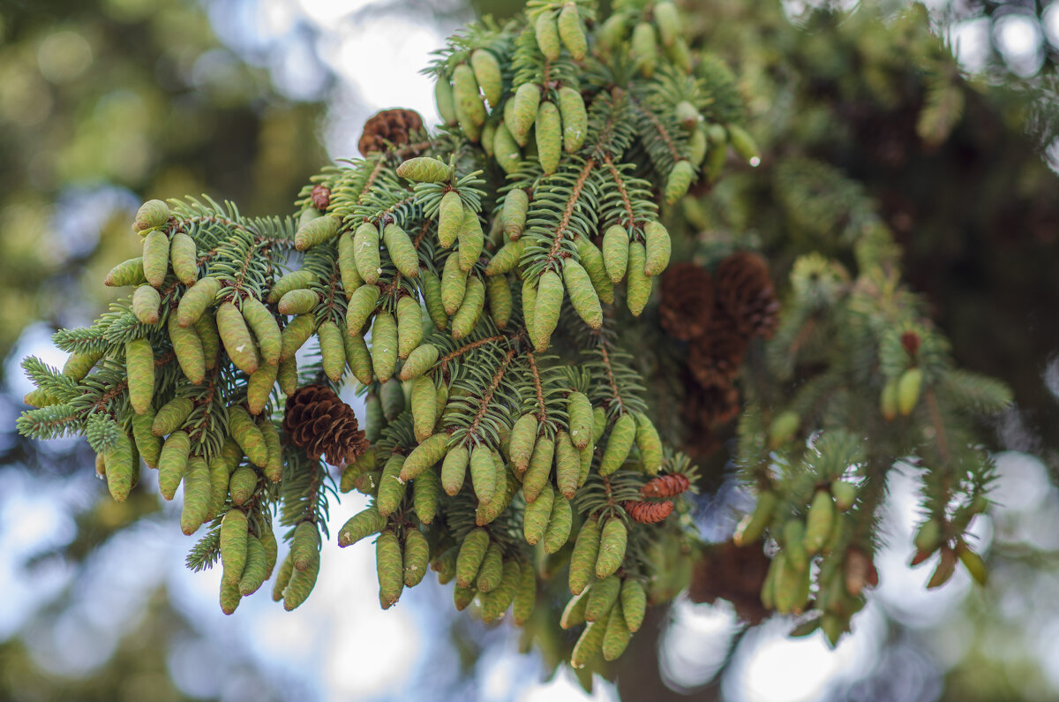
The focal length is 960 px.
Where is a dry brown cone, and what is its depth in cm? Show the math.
Location: (323, 426)
Endpoints: (290, 396), (356, 456)
Span in pixels = √((356 − 290)² + (456 − 396)²) = 89 px
Real span ≈ 3.8 cm
Distance from the camera = focal length × real span / span in pixels = 960 × 3.8 / 89 = 41.0 cm
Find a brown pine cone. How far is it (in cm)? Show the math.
Location: (747, 294)
Endpoints: (732, 254), (766, 337)
Span in pixels = √((766 − 732)² + (337 − 254)²) = 90 px
Real span ≈ 5.1 cm
Distance from the camera = focal length × real span / span in pixels = 960 × 5.1 / 90 = 54.4 cm
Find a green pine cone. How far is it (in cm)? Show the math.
Location: (546, 309)
Endpoints: (539, 351), (552, 270)
Span in pixels = √((552 − 539)² + (351 − 270)²) = 82 px
Real span ≈ 3.3 cm
Distance from the camera = focal length × real span / span in pixels = 960 × 3.3 / 82 = 38.6 cm
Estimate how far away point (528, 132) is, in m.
0.448
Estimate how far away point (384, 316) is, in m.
0.390
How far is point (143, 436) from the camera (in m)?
0.367
